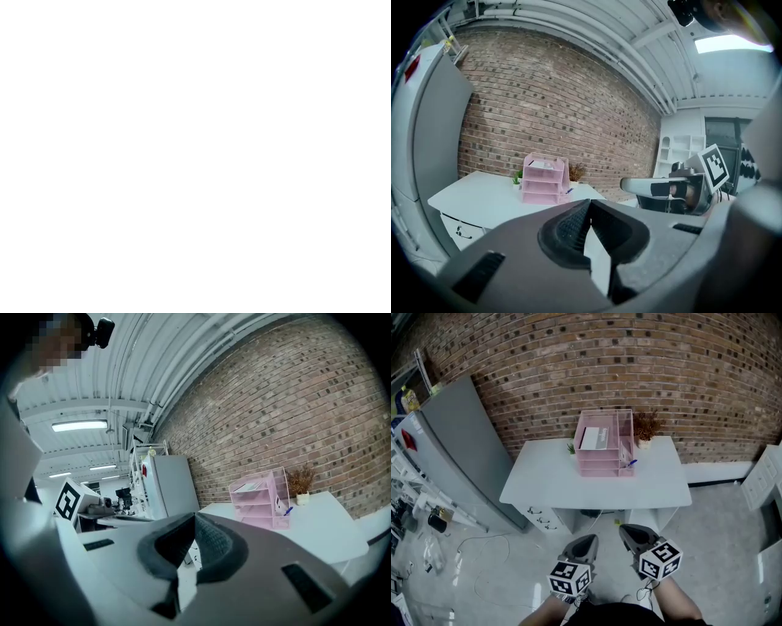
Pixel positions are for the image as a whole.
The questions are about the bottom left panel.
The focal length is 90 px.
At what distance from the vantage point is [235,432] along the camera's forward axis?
0.811 metres

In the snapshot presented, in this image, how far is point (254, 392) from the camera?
59.8 centimetres

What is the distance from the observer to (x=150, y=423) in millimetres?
1779

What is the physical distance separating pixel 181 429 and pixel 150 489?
3.312ft

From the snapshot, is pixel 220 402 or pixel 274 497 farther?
pixel 220 402

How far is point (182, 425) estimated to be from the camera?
4.481 ft

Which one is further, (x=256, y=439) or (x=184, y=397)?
(x=184, y=397)

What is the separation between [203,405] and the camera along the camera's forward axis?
3.388 ft

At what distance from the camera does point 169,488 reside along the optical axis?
3.330 ft

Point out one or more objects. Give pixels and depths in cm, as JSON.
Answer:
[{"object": "organizer", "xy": [260, 498], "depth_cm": 41.2}]

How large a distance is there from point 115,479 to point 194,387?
5.521 metres

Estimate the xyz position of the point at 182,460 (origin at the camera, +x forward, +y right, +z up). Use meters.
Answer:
(1.232, -0.177, 0.111)

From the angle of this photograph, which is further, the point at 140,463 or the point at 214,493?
the point at 140,463

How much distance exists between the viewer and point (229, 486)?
1.774 ft

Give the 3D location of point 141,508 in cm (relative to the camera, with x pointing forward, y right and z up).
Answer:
(192.6, -129.5, -94.8)

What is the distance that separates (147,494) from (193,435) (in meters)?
1.028

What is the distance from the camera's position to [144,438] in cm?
222.6

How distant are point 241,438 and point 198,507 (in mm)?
1004
